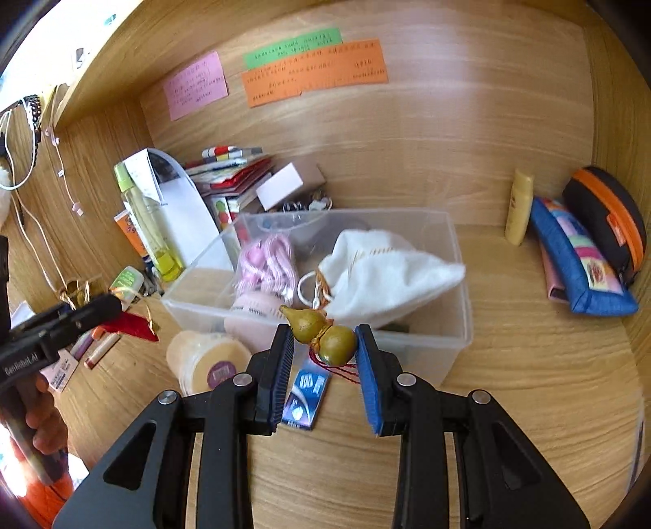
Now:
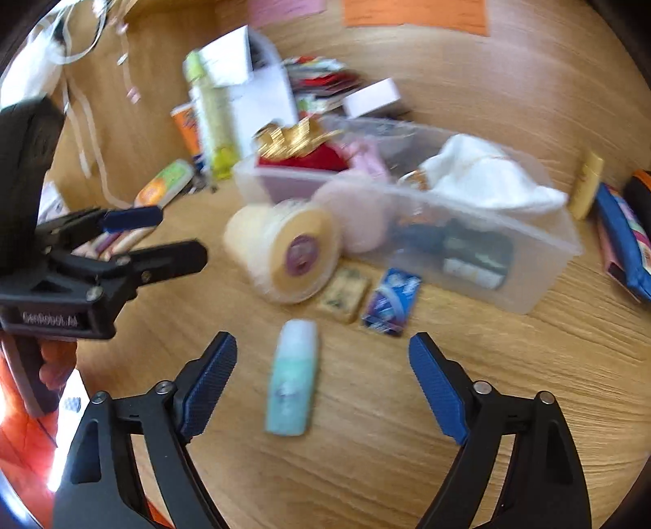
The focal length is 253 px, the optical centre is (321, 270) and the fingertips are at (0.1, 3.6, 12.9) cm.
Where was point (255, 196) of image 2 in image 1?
[185, 321]
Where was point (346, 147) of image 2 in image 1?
[259, 250]
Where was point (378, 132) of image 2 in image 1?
[290, 222]
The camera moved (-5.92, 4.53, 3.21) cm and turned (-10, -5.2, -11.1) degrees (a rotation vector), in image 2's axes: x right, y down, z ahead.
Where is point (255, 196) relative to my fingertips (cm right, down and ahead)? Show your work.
Match in image 1: (185, 321)
Lens distortion: too large to triangulate
Estimated depth ≈ 19.2 cm
Right of the camera ≈ -5.3 cm
Down from the camera ≈ -5.9 cm
From the fingertips = (right, down, depth) - fingertips = (-5.3, -5.9, 19.2) - (0.1, 3.6, 12.9) = (-5.4, -9.5, 6.3) cm
Is that point where the fingertips would close? no
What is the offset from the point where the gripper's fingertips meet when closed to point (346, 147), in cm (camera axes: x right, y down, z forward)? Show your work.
Match in image 1: (259, 250)
Lens distortion: small
With the camera's turn undone = (259, 250) rotated by (10, 5.2, 11.1) degrees = (291, 196)
Shift in x = 291 - 346 = -55 px
Pixels from centre = 291 - 321 = -30 px
Depth = (focal length · move right - pixels from centre · move ahead) / shift = (253 · (-5.92) - (-30) · 3.21) / (-55) = (-1497.76 - (-96.3)) / (-55) = -1401.46 / (-55) = 25.5 cm
Right of the camera ≈ 2.7 cm
Down from the camera ≈ -13.6 cm
From the fingertips = (right, down, depth) - fingertips = (2.7, -13.6, 25.5) - (0.1, 3.6, 12.9) = (2.6, -17.2, 12.6) cm
Is that point where the fingertips would close? no
